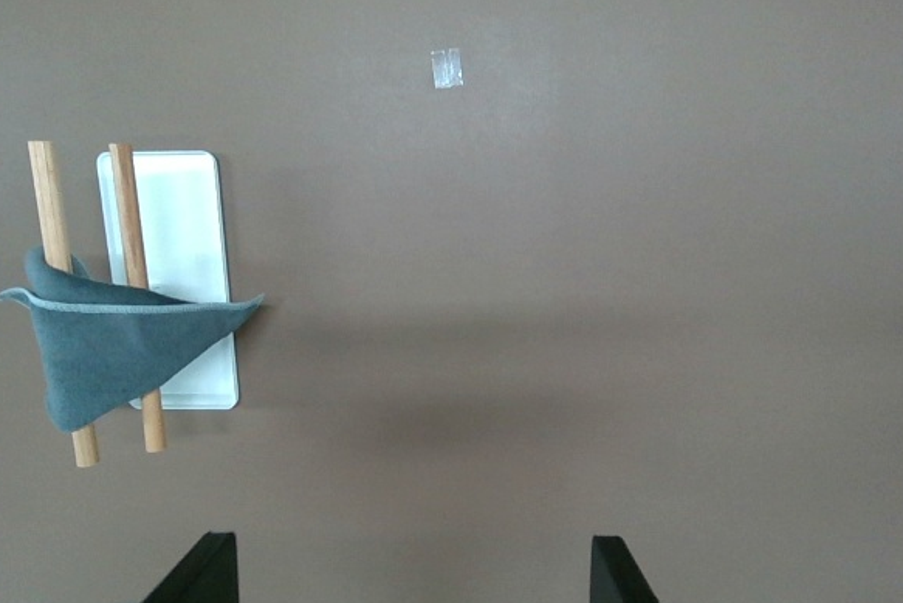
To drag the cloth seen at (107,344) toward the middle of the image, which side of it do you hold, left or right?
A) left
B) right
B)
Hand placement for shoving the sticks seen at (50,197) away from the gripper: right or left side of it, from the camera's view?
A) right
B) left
A)
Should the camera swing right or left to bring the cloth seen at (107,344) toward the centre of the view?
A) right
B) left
B)
